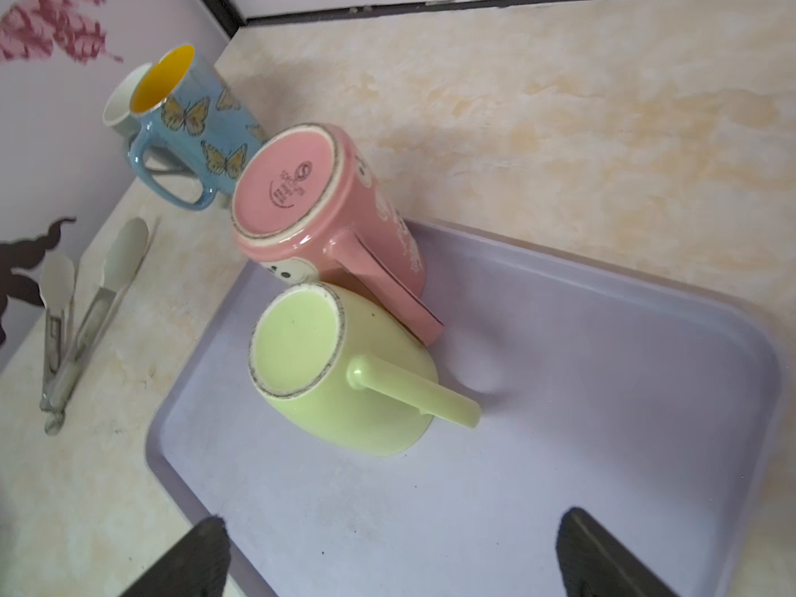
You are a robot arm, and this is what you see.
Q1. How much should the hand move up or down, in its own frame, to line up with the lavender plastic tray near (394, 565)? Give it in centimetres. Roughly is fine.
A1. down by 13 cm

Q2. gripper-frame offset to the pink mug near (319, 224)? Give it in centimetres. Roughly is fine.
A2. left by 4 cm / up by 4 cm / forward by 13 cm

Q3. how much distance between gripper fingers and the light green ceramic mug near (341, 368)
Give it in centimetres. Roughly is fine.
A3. approx. 9 cm

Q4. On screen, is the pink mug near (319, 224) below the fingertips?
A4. no

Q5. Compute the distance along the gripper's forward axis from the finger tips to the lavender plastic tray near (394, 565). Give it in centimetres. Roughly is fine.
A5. approx. 8 cm

